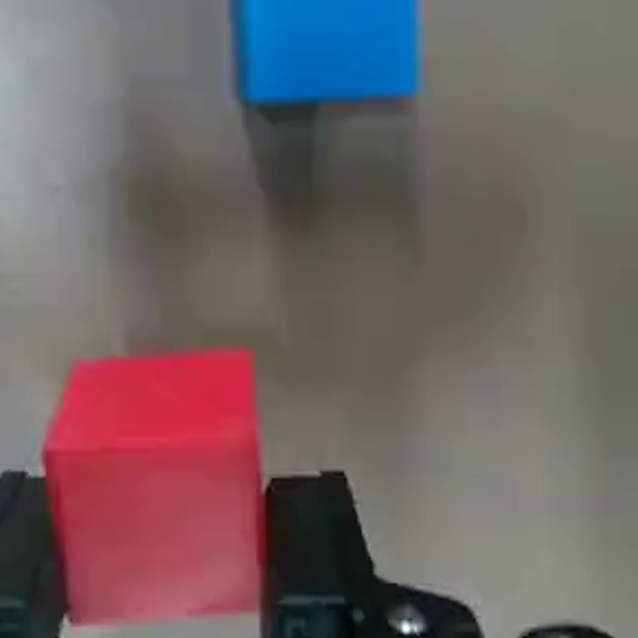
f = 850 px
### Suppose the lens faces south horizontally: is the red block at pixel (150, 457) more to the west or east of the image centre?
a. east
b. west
a

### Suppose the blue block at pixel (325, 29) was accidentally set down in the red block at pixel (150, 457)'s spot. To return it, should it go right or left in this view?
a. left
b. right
b

